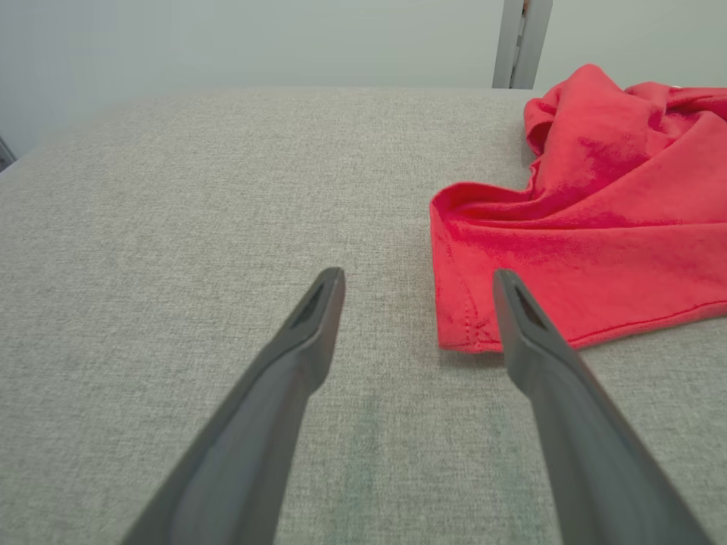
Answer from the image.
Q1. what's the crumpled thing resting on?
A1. a grey, fabric-looking surface

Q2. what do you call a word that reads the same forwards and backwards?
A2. it's called a palindrome, like 'level'.

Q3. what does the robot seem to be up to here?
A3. it looks like it's about to handle some fabric, maybe to pick it up or fold it.

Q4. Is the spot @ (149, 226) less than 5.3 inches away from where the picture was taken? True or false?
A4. False.

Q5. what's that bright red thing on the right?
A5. it's a piece of red cloth, partly folded and bunched up.

